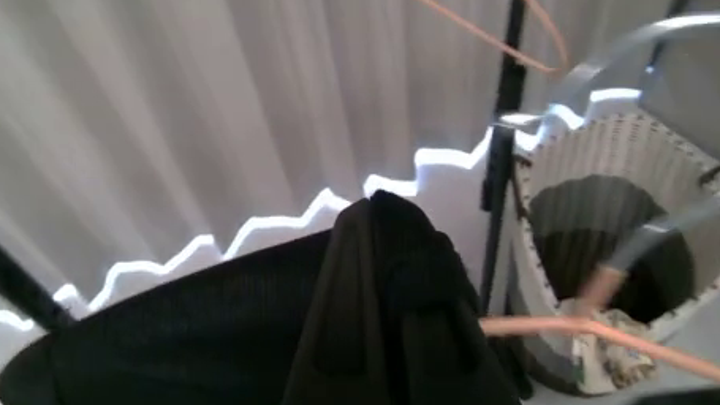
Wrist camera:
- need distance the surface at (130, 108) to the surface at (651, 128)
Answer in m.
- Around 1.08 meters
- From the surface at (537, 242), how far is the surface at (553, 16)? Answer in m.
- Around 0.67 meters
- Which has the larger distance to the camera, the surface at (537, 242) or the surface at (553, 16)?
- The surface at (553, 16)
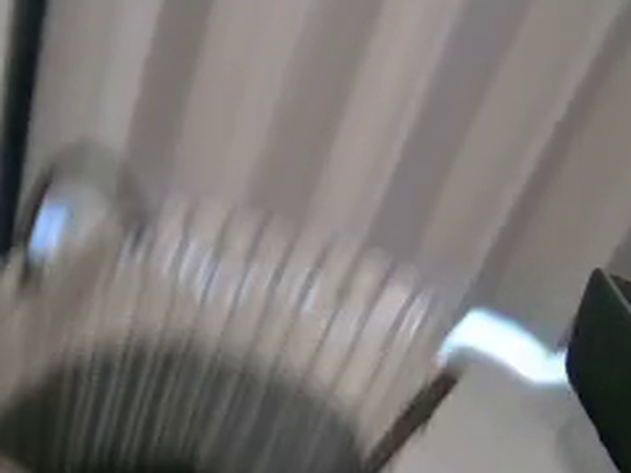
- need distance the surface at (30, 345) to the surface at (556, 253)
Answer in m.
- Around 0.95 meters
- From the surface at (180, 227), how far is the surface at (95, 6)? Answer in m.
- Around 0.53 meters
- Which has the larger distance to the camera, the surface at (180, 227) or the surface at (584, 471)?
- The surface at (584, 471)
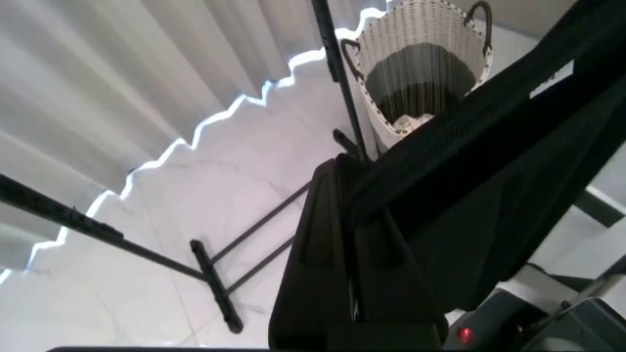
- need distance the surface at (265, 219) to the surface at (111, 132)
Answer in m.
- Around 0.68 meters
- From the surface at (381, 133), how far is the surface at (149, 120)? Answer in m.
- Around 0.94 meters
- Which has the larger distance to the camera, the surface at (597, 209) or the surface at (265, 219)?
- The surface at (265, 219)
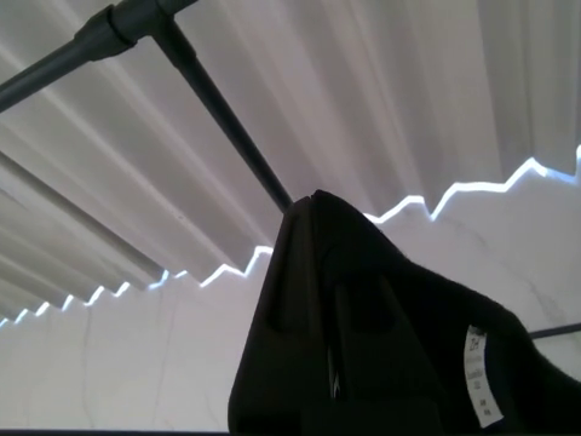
- need distance the surface at (279, 22) to the surface at (50, 330)
Answer in m.
- Around 1.79 meters
- From the surface at (30, 45), how far is the surface at (448, 45)? Answer in m.
- Around 0.97 meters
- Which has the larger distance to the camera, the surface at (63, 326) or the surface at (448, 45)?
- The surface at (63, 326)
